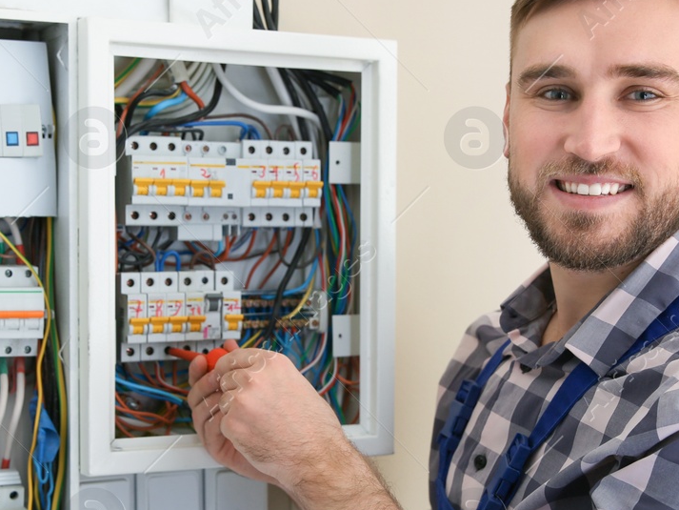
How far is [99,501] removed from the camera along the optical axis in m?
1.35

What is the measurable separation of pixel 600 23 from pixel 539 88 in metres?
0.09

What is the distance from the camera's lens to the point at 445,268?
5.27 ft

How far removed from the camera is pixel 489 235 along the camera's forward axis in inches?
64.5

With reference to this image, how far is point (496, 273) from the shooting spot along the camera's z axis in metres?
1.65

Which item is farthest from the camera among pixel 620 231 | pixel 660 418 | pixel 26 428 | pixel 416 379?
pixel 416 379

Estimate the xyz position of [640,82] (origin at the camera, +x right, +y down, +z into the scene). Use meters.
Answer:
(0.30, -0.17, 1.07)

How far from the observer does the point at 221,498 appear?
1.40m

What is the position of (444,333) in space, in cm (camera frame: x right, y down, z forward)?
(16, 12, 160)

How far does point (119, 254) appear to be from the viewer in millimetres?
1294

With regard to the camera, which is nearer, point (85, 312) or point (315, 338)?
point (85, 312)

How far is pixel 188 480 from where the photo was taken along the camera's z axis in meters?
1.38

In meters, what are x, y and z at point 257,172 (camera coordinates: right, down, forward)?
(-0.10, -0.10, 1.29)

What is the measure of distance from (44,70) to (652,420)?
2.61 ft

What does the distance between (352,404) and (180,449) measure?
271 mm

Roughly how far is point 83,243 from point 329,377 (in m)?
0.38

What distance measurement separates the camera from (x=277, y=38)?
1.24 meters

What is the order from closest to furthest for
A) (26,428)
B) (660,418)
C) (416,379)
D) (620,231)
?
1. (660,418)
2. (620,231)
3. (26,428)
4. (416,379)

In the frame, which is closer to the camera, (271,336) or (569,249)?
(569,249)

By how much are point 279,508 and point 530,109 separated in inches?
26.8

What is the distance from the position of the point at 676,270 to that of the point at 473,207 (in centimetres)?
59

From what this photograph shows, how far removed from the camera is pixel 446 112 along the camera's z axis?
5.24 ft
